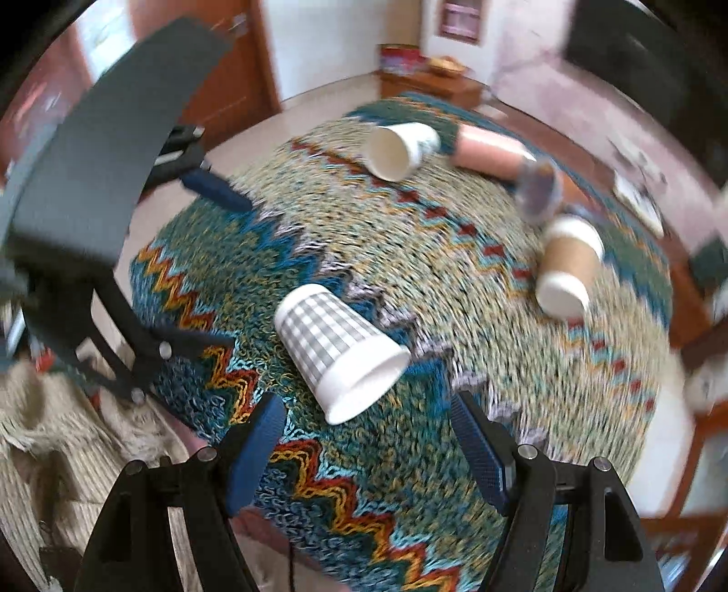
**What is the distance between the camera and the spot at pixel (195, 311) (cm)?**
25.6 centimetres

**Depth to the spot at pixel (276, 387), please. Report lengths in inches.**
8.7 inches

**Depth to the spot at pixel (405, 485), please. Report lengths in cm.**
18.9 centimetres

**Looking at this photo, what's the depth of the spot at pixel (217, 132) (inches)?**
60.6 inches

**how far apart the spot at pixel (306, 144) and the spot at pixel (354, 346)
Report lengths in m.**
0.374 metres

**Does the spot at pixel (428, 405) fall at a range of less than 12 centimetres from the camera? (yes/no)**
no

